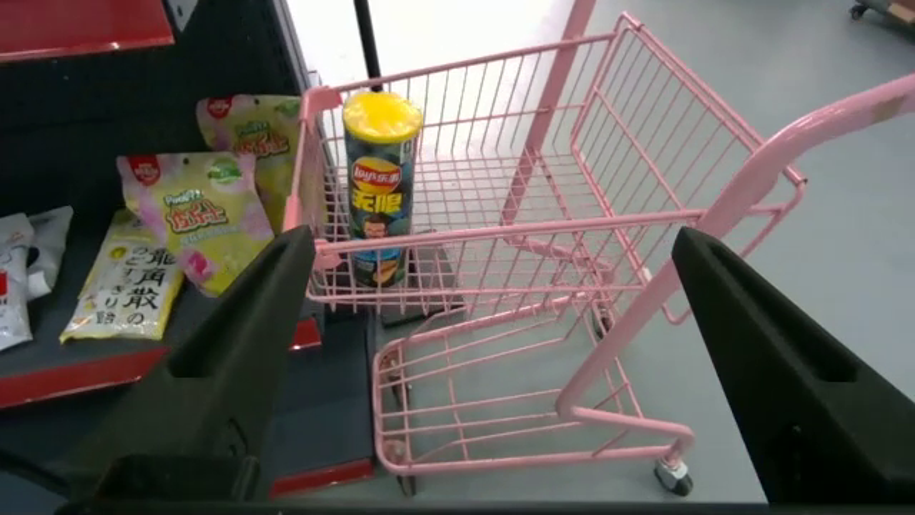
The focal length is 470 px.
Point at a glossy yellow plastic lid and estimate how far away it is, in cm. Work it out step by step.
Position in the image: (382, 119)
Edges: (343, 118), (422, 118)
Size in the image = 422 − 343 = 79 px
Real size ≈ 6.7 cm
Distance from the camera = focal length × real size / size in the image = 470 × 6.7 / 79 = 39.9 cm
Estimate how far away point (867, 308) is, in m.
1.293
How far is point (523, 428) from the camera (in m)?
1.065
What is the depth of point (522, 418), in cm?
106.4
